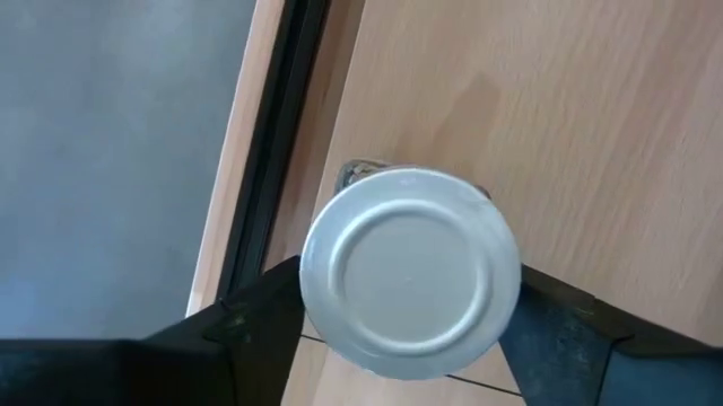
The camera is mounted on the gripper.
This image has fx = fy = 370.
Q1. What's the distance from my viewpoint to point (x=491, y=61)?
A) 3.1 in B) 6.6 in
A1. B

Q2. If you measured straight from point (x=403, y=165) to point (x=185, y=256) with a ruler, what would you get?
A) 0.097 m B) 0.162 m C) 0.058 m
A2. B

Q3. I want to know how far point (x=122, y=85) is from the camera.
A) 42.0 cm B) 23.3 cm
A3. B

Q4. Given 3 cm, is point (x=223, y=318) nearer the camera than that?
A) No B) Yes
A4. A

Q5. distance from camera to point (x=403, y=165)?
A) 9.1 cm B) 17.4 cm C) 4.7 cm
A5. B

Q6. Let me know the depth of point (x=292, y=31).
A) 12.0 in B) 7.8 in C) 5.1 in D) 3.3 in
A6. B

